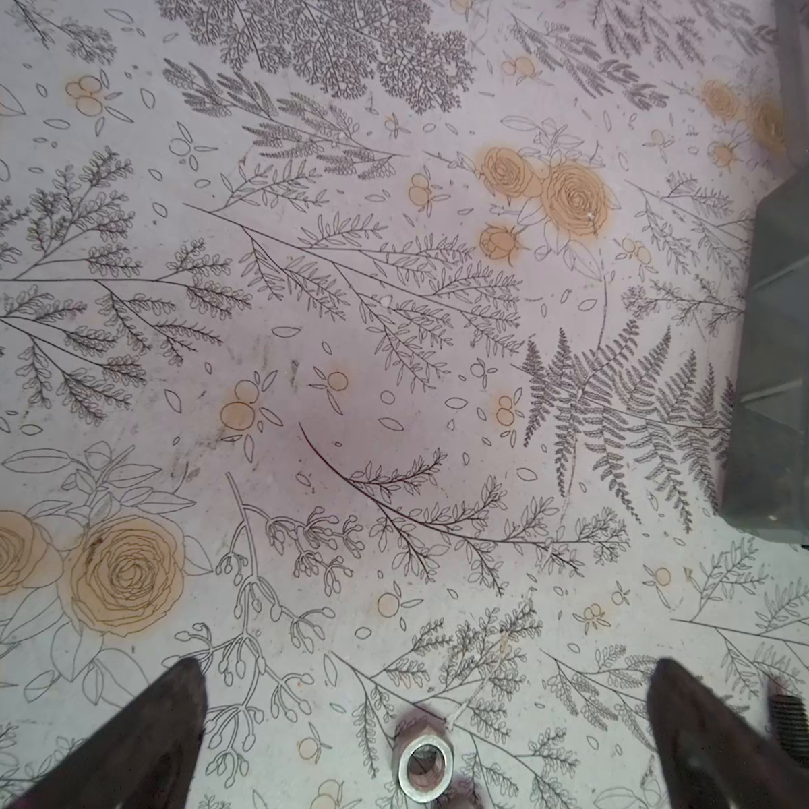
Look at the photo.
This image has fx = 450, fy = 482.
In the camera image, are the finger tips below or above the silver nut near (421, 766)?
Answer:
above
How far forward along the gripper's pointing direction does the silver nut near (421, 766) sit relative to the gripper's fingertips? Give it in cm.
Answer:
approx. 4.2 centimeters
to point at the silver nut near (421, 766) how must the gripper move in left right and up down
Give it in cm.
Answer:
left by 0.2 centimeters / down by 10.5 centimeters
